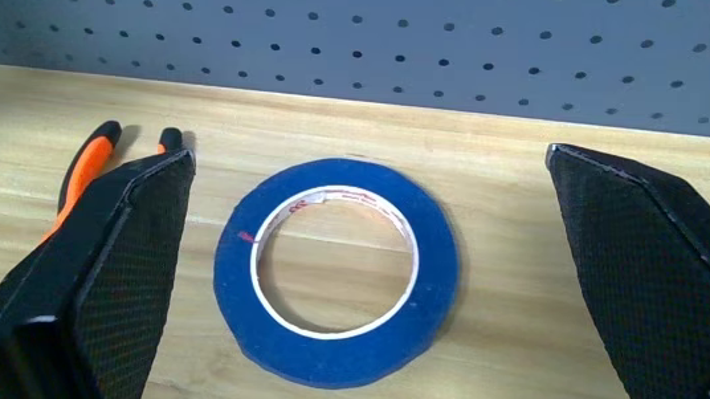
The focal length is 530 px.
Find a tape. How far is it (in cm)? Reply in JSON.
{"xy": [349, 358], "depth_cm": 20.8}
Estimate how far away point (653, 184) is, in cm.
7.7
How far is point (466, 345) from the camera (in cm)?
21.8
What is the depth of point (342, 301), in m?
0.24
